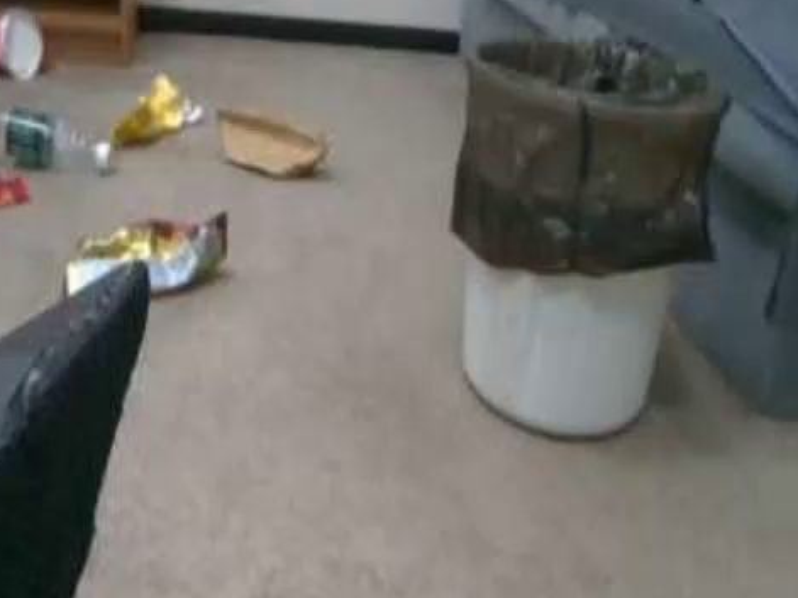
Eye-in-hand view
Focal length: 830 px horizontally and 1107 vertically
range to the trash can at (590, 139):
702mm
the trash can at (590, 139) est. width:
239mm
